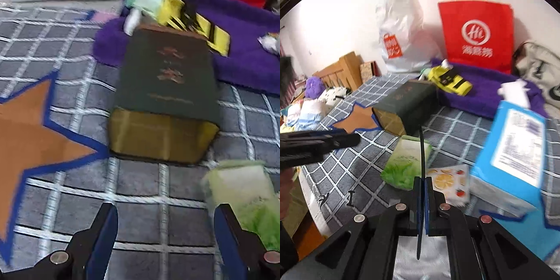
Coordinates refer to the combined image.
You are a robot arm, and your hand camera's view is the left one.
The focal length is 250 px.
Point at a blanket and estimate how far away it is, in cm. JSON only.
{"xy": [153, 189], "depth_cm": 19.7}
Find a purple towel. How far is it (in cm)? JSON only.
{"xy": [251, 56], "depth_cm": 33.7}
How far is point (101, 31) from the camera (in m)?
0.251
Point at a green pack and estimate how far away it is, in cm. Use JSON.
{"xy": [247, 201], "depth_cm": 17.6}
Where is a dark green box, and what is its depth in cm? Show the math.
Position in the image: (166, 84)
Edges: (116, 85), (220, 109)
Span in the image = √((220 − 116)² + (109 − 85)²) = 107 px
Real span ≈ 7.6 cm
Distance from the camera = focal length × real span / span in the image = 250 × 7.6 / 107 = 17.8 cm
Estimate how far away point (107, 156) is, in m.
0.206
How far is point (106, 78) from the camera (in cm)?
25.3
